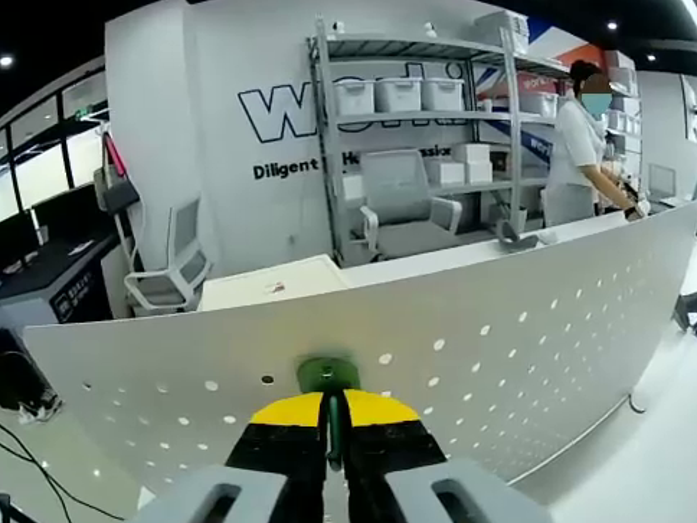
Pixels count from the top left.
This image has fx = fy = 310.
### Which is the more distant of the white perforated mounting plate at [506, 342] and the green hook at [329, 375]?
the white perforated mounting plate

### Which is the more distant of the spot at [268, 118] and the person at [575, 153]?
the spot at [268, 118]

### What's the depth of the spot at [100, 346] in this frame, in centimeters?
10.0 cm

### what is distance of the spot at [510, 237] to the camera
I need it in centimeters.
102.0 cm

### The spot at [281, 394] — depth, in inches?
5.0 in

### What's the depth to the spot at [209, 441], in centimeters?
13.4 cm

